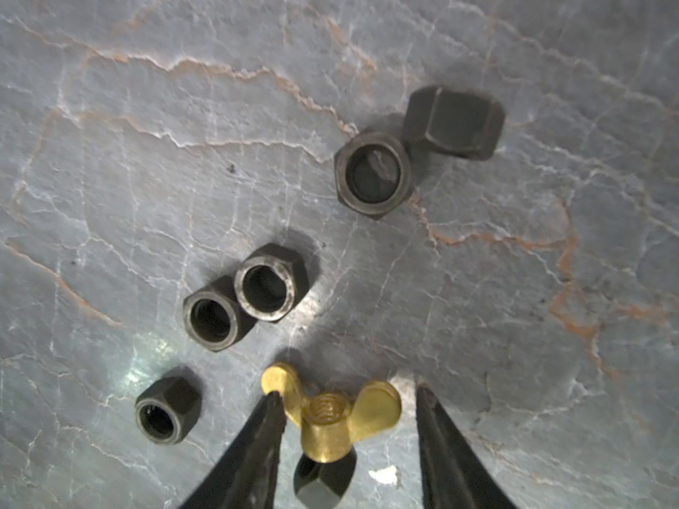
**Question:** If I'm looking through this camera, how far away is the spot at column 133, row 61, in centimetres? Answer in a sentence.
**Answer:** The spot at column 133, row 61 has a depth from the camera of 9.3 cm.

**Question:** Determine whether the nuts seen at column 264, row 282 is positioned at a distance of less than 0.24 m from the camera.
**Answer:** yep

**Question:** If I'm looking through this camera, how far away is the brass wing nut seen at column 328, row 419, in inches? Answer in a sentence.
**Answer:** The range from the camera to the brass wing nut seen at column 328, row 419 is 3.7 in.

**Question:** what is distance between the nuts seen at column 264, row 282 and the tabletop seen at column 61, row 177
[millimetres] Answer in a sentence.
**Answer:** As the crow flies, the nuts seen at column 264, row 282 to the tabletop seen at column 61, row 177 is 87 mm.

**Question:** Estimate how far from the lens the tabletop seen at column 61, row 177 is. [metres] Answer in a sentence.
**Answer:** The depth of the tabletop seen at column 61, row 177 is 0.108 m.

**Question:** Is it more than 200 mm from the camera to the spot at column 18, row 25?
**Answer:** nope

